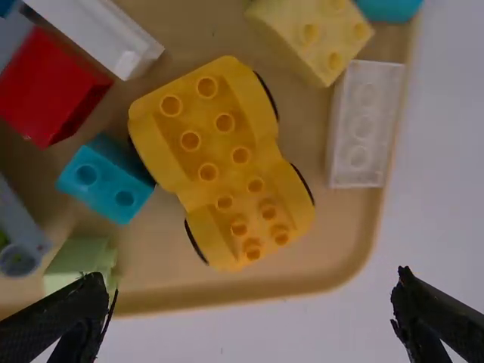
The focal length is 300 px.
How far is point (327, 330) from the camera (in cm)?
21.2
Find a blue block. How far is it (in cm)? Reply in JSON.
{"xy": [107, 179], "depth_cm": 11.6}
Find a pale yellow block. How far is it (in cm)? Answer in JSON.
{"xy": [314, 34], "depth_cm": 12.4}
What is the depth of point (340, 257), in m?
0.189
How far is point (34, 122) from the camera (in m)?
0.104
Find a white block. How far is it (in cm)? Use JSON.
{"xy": [367, 125], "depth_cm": 15.4}
